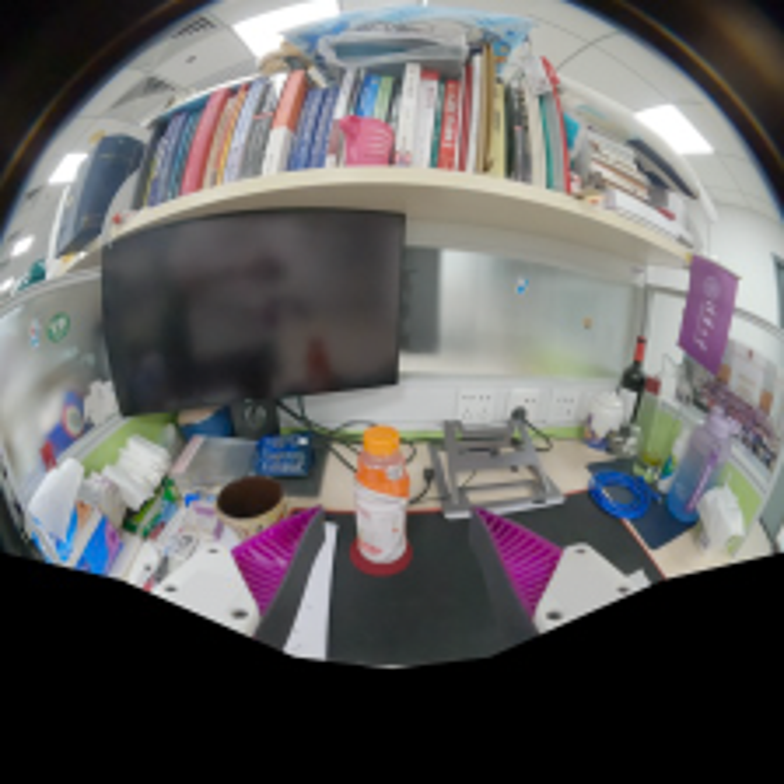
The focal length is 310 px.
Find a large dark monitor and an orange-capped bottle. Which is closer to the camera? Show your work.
Large dark monitor: at (239, 306), depth ≈ 42.9 cm
Orange-capped bottle: at (383, 484), depth ≈ 31.7 cm
Compare the depths: 31.7 < 42.9
Closer to the camera: orange-capped bottle
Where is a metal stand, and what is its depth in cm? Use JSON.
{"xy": [484, 456], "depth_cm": 54.5}
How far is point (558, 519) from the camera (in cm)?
43.0
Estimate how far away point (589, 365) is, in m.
0.66
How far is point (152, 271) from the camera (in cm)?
34.3
